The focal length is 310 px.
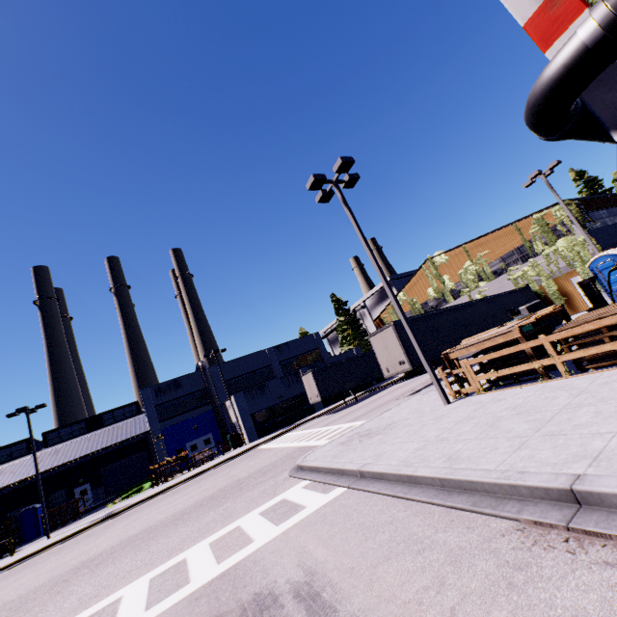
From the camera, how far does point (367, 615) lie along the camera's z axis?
11.4 feet

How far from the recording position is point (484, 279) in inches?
1101

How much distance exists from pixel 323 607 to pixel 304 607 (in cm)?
33

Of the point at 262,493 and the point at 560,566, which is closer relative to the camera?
the point at 560,566

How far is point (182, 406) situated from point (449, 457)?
3650 centimetres

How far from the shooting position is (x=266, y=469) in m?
14.6

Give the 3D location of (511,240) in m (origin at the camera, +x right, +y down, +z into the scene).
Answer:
(16.70, -5.59, 25.39)

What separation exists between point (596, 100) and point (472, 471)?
8681 mm

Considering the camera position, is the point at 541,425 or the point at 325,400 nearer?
the point at 541,425

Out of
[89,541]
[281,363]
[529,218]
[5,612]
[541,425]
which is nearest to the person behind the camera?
[541,425]

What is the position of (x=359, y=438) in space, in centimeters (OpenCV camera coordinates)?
(188, 481, 1145)

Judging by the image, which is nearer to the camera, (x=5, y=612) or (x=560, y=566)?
(x=560, y=566)

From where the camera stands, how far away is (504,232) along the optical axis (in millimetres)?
25688

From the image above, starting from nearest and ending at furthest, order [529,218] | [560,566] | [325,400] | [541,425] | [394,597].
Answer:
[560,566] → [394,597] → [541,425] → [529,218] → [325,400]

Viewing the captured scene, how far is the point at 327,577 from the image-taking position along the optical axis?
14.7 feet

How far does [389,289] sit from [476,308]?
1258 cm

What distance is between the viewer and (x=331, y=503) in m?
7.16

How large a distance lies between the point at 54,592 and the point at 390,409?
533 inches

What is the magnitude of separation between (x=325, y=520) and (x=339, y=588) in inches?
93.8

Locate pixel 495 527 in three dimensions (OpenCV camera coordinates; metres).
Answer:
(2.42, 2.85, 4.01)

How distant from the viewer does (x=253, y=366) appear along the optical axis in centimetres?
4178

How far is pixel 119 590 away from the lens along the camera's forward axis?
7477mm

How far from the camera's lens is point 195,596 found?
5.60m
